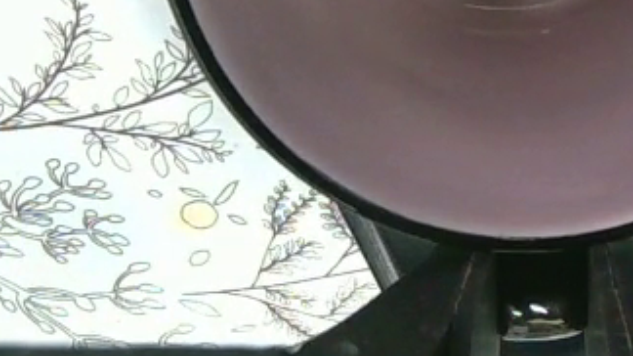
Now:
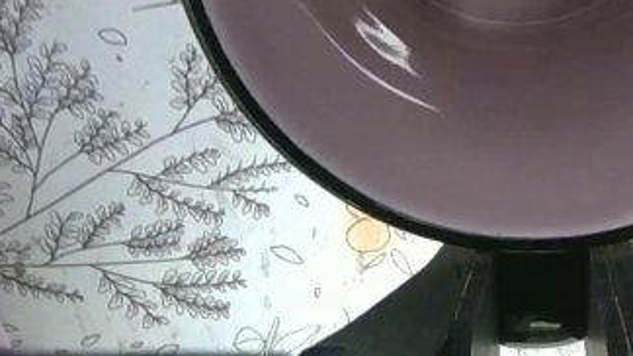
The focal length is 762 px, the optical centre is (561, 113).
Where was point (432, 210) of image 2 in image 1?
moved
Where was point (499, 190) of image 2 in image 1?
moved
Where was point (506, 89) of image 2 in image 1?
moved
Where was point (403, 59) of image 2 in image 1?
moved
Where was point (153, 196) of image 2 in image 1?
out of view
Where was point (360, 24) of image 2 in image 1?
moved
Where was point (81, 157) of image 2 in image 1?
out of view
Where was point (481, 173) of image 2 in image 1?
moved
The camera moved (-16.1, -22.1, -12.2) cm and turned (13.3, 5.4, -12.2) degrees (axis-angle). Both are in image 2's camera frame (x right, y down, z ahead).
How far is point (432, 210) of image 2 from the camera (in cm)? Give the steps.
In image 1: it moved, so can't triangulate
Depth by eye ~ 10.1 cm
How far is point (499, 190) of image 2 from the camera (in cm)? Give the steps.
In image 1: it moved, so can't triangulate
Depth by eye ~ 10.5 cm
